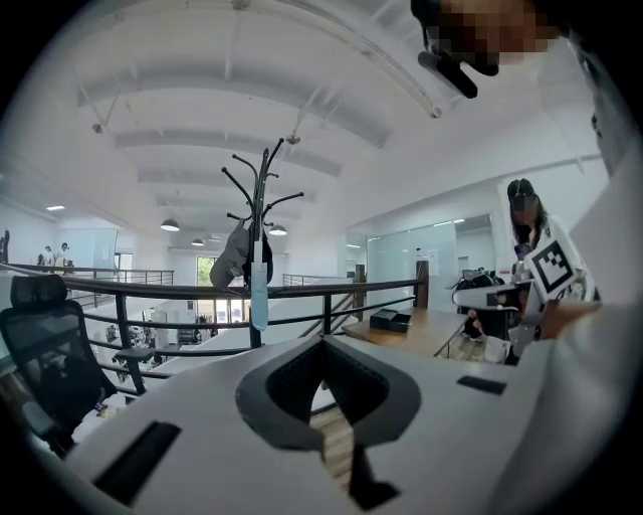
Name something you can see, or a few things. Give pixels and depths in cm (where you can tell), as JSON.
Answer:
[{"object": "grey bag", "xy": [233, 260], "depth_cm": 54.6}, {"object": "black railing", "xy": [152, 291]}, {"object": "coat stand", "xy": [260, 201], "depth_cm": 63.8}]

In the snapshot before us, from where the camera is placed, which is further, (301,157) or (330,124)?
(301,157)

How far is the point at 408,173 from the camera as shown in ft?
6.777

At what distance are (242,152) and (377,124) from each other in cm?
288.3

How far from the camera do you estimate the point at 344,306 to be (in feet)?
10.119

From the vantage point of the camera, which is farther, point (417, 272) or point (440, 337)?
point (417, 272)

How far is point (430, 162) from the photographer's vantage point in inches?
67.79

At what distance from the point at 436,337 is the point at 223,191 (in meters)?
5.519

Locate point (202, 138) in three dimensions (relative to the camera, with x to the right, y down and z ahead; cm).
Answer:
(-249.2, -253.5, 216.5)

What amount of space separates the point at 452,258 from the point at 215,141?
6032mm

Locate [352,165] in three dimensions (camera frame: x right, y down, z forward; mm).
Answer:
(751, -2309, 3342)

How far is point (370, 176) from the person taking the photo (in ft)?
9.321

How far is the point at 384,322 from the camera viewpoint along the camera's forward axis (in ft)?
3.210

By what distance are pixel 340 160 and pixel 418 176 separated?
6.964ft

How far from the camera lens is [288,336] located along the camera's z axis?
8.488ft

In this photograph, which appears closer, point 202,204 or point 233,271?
point 233,271

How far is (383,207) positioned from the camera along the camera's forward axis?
2.575m

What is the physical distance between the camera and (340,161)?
338.8cm
